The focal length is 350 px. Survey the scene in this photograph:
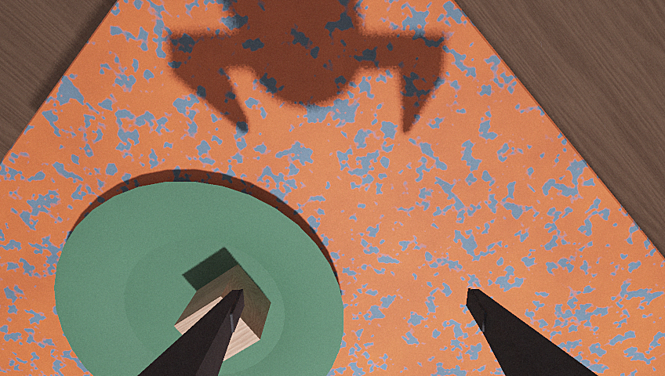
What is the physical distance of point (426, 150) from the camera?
265 mm

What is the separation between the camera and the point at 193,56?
247 millimetres

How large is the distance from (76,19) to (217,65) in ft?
2.854

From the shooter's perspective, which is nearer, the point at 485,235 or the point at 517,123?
the point at 517,123

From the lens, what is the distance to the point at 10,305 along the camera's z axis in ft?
1.024

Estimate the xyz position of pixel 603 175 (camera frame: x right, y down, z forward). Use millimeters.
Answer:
(725, -35, 950)

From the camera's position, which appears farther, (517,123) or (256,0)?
(517,123)

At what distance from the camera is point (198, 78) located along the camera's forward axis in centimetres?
25.2

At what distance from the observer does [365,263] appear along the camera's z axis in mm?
294

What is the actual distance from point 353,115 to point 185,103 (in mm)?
122

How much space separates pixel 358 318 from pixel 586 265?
0.194 meters

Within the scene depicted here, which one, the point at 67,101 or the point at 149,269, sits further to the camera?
the point at 149,269

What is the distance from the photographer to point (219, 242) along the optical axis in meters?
0.286

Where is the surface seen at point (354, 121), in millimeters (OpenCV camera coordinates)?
(16, -49, 259)

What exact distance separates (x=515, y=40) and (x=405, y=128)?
0.774 m

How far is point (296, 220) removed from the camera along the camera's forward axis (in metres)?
0.283

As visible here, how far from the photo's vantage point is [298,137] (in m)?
0.263
